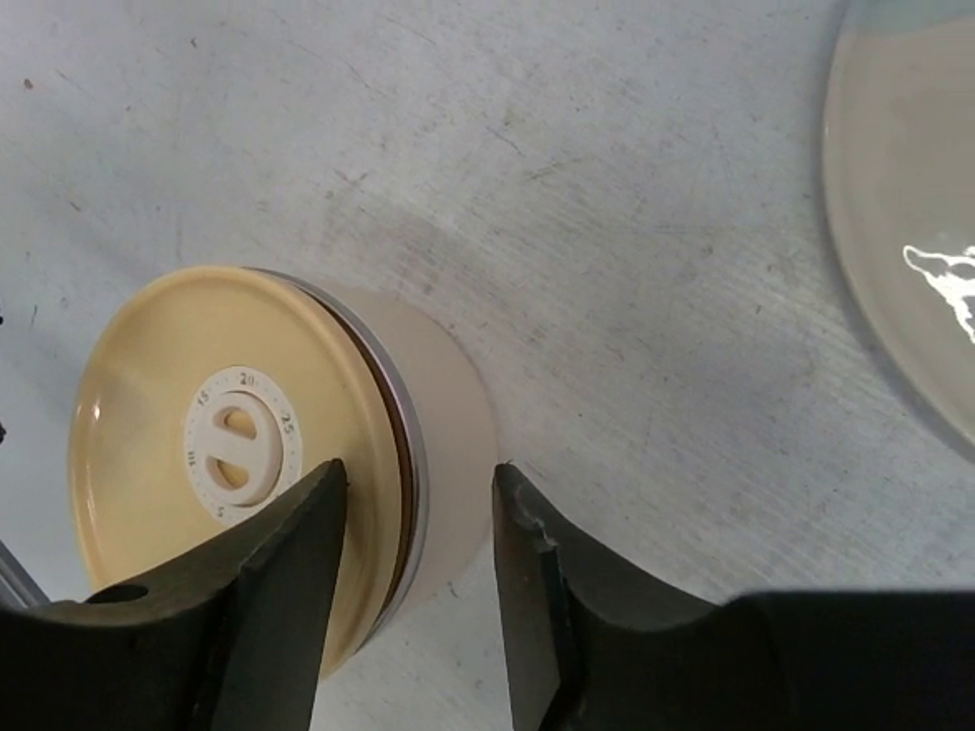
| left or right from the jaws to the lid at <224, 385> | left |
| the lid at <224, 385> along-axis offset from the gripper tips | 0.033 m |
